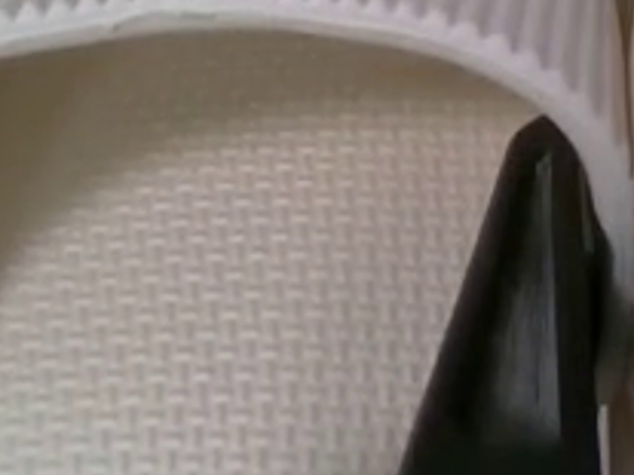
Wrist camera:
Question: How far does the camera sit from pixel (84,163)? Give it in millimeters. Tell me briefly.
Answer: Seen from the camera, pixel (84,163) lies at a depth of 150mm.

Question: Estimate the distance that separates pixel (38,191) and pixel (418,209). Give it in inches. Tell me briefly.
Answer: Between pixel (38,191) and pixel (418,209), the distance is 2.1in.

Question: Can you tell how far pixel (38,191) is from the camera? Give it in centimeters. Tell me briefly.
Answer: In this image, the depth of pixel (38,191) is roughly 15.0cm.

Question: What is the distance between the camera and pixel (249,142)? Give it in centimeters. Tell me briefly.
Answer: Seen from the camera, pixel (249,142) lies at a depth of 14.6cm.

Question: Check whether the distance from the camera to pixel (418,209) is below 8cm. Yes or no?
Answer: no

